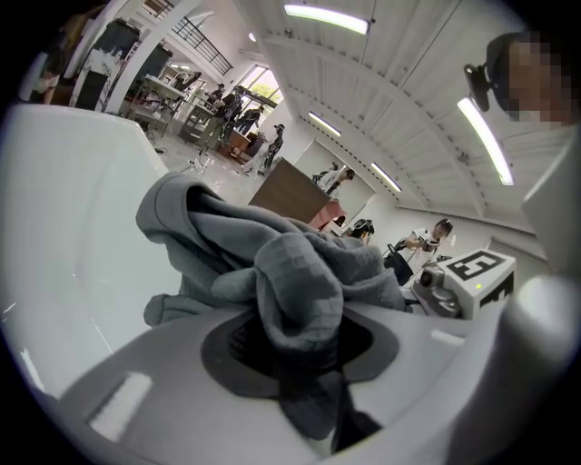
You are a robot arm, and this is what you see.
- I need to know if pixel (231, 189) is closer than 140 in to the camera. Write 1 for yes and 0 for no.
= 1
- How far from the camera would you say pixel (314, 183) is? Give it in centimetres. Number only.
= 89.8
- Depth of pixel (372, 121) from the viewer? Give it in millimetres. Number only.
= 2259
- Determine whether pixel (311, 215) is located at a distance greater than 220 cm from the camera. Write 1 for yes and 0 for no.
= 0
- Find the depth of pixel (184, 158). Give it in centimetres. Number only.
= 144.2
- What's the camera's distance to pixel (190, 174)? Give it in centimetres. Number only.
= 127.5
